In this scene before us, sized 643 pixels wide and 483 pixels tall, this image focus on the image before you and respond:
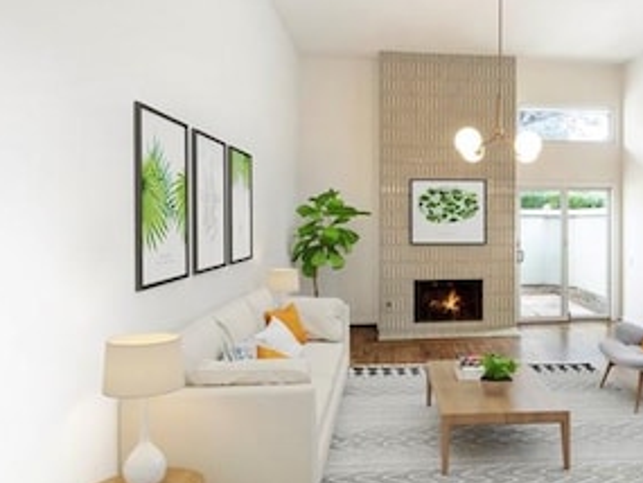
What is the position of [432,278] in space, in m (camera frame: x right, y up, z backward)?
(1.50, -0.48, -7.32)

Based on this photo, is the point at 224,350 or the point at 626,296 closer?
the point at 224,350

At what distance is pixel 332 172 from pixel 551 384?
404 centimetres

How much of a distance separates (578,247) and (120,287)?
6.54 metres

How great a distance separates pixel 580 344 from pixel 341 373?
3375mm

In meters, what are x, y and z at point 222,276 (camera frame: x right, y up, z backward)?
(-0.66, -0.25, -4.44)

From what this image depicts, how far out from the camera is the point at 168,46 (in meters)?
3.31

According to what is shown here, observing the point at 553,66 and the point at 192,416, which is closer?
the point at 192,416

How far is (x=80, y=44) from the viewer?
2.46 m

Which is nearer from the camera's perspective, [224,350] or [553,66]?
[224,350]

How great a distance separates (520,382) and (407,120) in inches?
171

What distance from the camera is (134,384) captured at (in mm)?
2318

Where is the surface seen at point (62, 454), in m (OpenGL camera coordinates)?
(-0.90, -0.77, -2.37)

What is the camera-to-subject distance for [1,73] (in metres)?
2.01

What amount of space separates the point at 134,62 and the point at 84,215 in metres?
0.86

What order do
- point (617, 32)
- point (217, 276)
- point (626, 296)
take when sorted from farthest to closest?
point (626, 296) → point (617, 32) → point (217, 276)

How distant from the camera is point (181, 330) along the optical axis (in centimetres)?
346

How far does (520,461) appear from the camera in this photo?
3.34 m

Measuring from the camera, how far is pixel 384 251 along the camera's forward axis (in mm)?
7364

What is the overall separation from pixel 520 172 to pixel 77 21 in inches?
241

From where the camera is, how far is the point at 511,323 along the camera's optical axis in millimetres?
7187

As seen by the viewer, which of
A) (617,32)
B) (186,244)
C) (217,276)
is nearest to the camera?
(186,244)

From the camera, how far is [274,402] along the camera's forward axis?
8.86 ft
